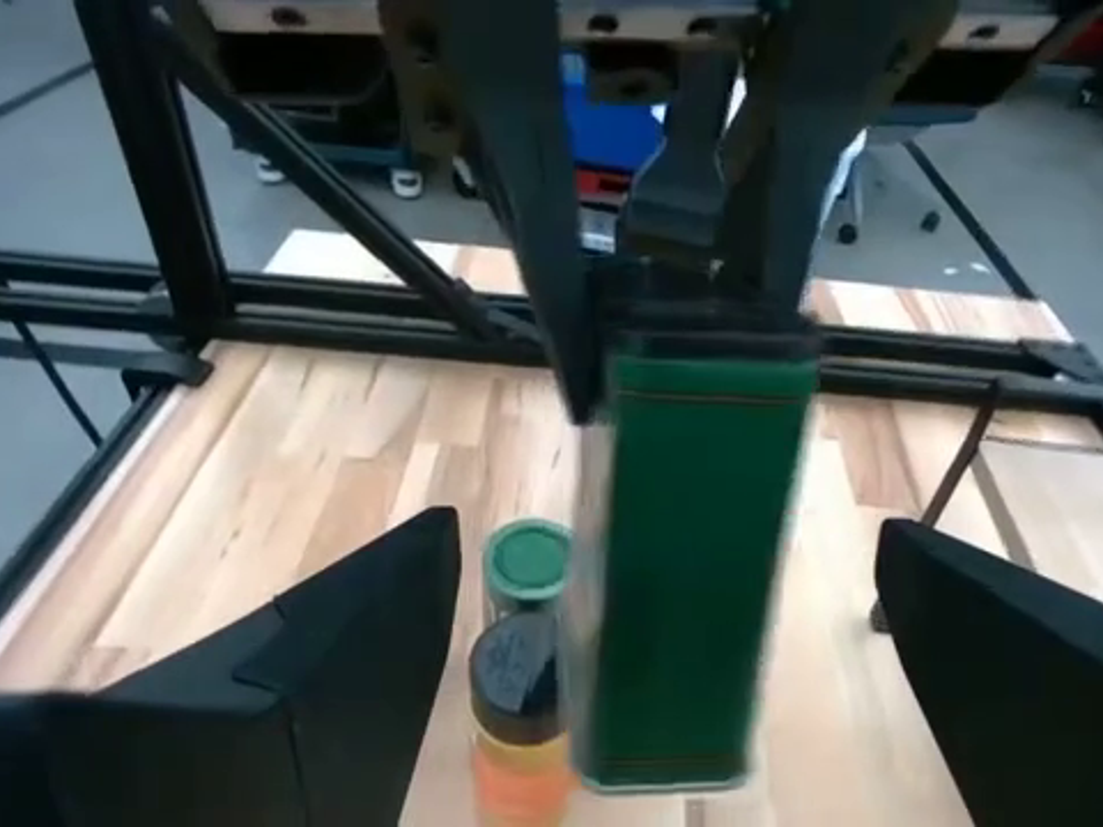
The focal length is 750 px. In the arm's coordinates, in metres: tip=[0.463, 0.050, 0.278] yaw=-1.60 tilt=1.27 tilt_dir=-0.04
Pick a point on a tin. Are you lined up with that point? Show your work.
Tin: at (704, 563)
Going straight down, the gripper lands at: (674, 545)
Gap right in the picture ~ 0.004 m
Gap up in the picture ~ -0.003 m
Picture right, in the arm's axes = (cos(yaw), sin(yaw)) = (cos(-1.60), sin(-1.60)) = (-0.029, -1.000)
Picture up, in the arm's axes = (-sin(yaw), cos(yaw)) = (1.000, -0.029)
Move = gap right * picture right + gap up * picture up = 0.004 * (-0.029, -1.000) + (-0.003) * (1.000, -0.029) = (-0.003, -0.004) m
Goal = tip + move = (0.463, 0.050) + (-0.003, -0.004) = (0.460, 0.046) m
Length of the move = sqrt((-0.003)**2 + (-0.004)**2) = 0.005 m
Lined up (within 0.02 m)? 0.005 < 0.02, so yes
